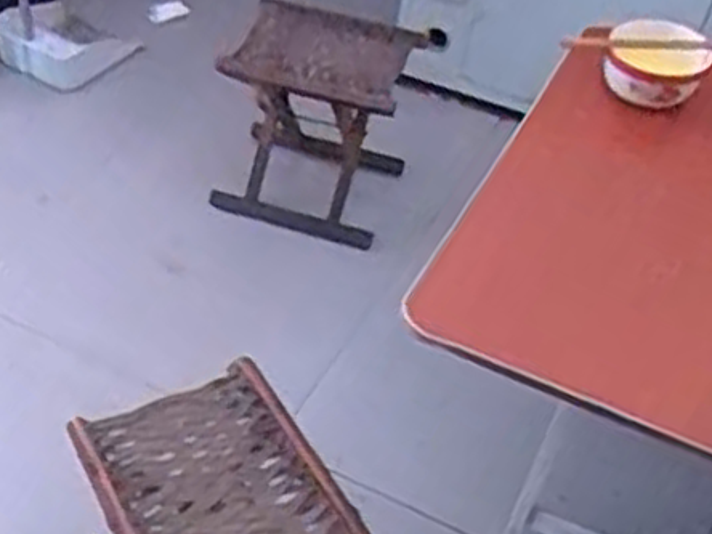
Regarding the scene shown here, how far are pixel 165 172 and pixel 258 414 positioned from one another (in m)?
0.949

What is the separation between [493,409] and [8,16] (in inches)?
48.18

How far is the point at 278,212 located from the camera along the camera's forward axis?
1863 millimetres

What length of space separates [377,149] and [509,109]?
0.268m

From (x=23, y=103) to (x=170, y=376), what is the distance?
67.8cm

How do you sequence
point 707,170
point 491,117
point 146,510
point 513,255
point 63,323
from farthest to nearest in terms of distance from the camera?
point 491,117 > point 63,323 > point 513,255 > point 707,170 > point 146,510

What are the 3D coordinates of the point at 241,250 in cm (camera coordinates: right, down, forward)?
(-21.1, -2.9, 191.7)

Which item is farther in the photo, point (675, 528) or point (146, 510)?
point (675, 528)

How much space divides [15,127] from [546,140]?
108.8cm

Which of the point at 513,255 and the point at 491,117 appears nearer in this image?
the point at 513,255

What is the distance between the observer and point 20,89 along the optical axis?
2094mm

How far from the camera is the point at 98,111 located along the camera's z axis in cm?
210.8

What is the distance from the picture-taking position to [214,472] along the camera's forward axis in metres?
1.151

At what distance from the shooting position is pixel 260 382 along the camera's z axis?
123.2 cm

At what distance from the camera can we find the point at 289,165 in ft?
6.461

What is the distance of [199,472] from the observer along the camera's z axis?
1.150 m

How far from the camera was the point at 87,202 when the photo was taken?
6.661ft

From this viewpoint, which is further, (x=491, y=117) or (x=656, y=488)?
(x=491, y=117)

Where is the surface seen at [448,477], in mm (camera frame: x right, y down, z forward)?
(149, 342, 1707)

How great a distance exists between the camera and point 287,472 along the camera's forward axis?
114.9 centimetres

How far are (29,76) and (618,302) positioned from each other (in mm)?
1226

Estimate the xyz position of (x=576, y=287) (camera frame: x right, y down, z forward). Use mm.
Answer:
(331, 35, 1653)

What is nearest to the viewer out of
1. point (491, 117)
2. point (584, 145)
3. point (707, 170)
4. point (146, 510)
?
point (146, 510)
